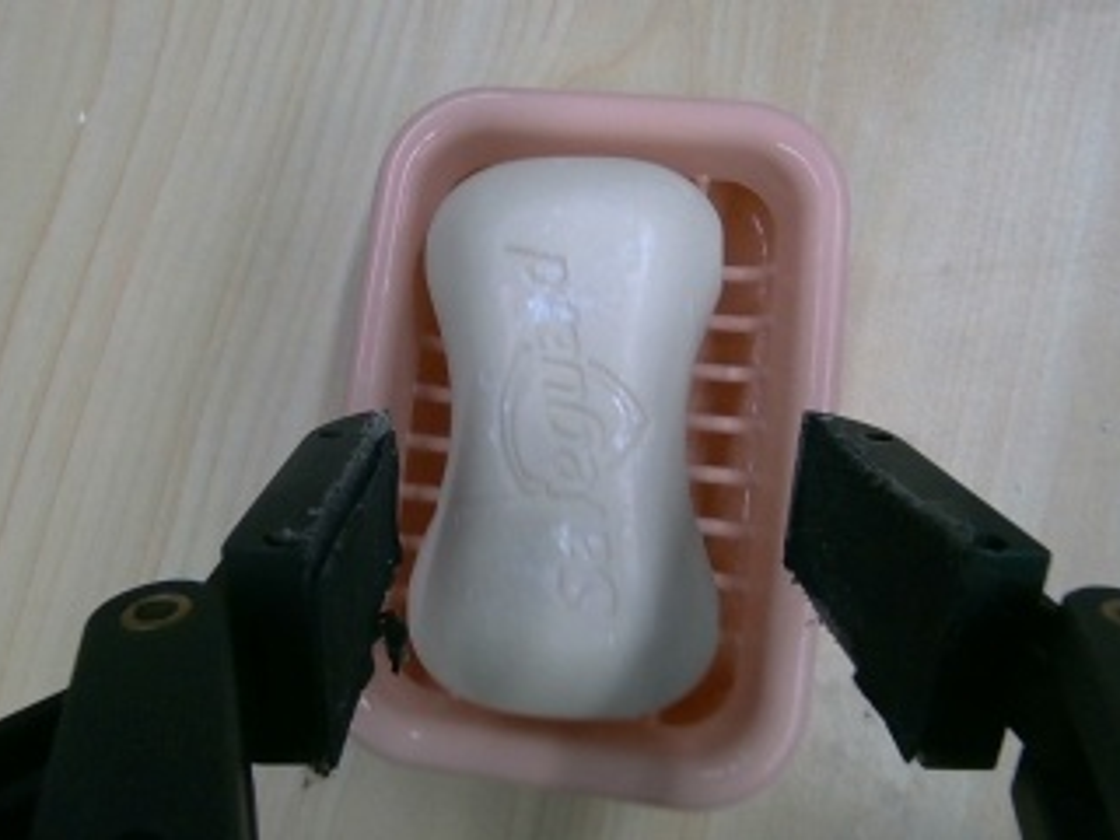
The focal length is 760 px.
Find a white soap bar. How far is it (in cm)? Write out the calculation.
Pixel: (561, 586)
Endpoints: (562, 715), (568, 159)
Size in pixels = √((568 - 562)² + (715 - 159)²) = 556 px
Actual size ≈ 9.0 cm
Distance from the camera = focal length · actual size / size in pixels = 760 · 9.0 / 556 = 12.3 cm
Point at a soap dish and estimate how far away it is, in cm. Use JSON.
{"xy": [691, 757], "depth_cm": 12.6}
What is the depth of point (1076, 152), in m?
0.159
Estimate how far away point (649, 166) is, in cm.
12.7
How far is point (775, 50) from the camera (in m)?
0.167
